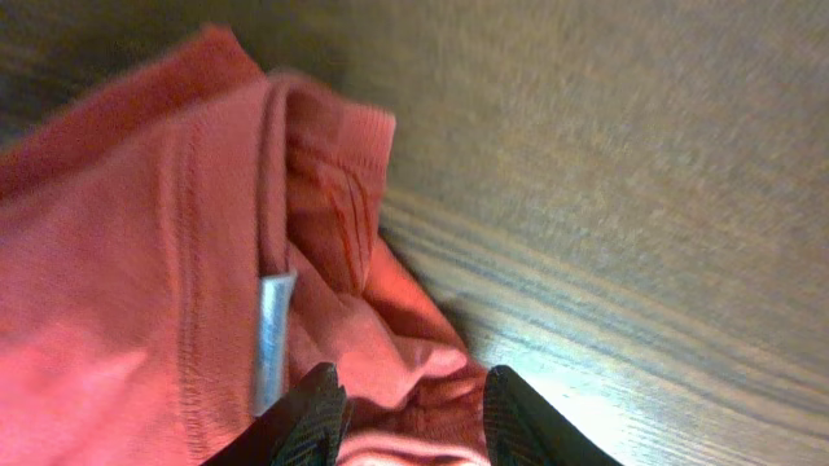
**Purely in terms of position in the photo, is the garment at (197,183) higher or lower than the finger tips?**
Higher

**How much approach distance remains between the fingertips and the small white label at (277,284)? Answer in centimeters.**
3.6 cm

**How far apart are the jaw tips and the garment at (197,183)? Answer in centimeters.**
8.2 cm

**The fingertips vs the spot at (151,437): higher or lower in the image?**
Higher

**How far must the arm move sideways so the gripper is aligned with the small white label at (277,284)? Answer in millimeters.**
Left 40 mm

